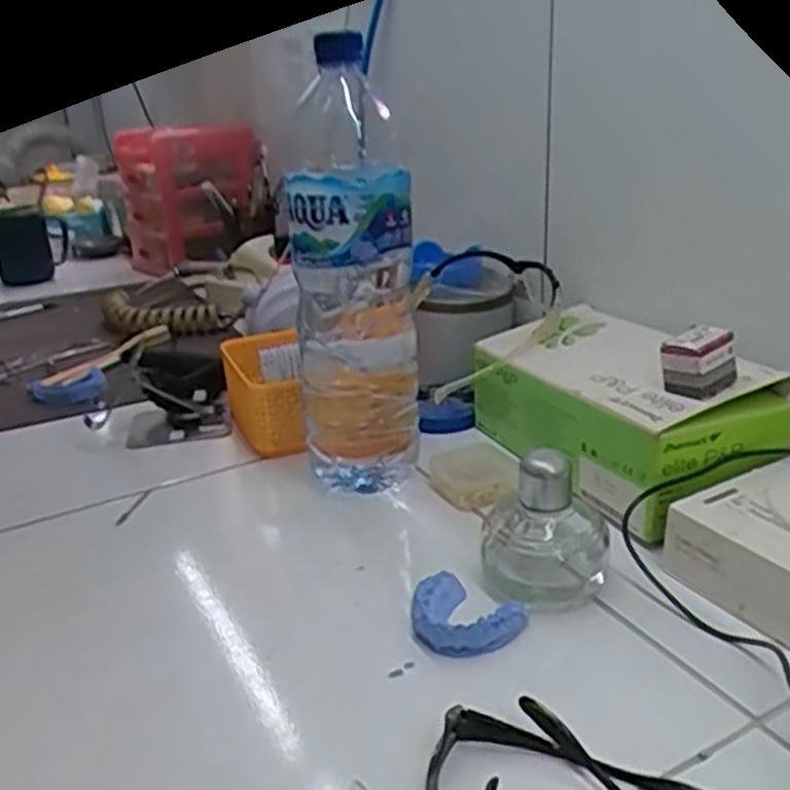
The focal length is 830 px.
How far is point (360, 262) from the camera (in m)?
0.547
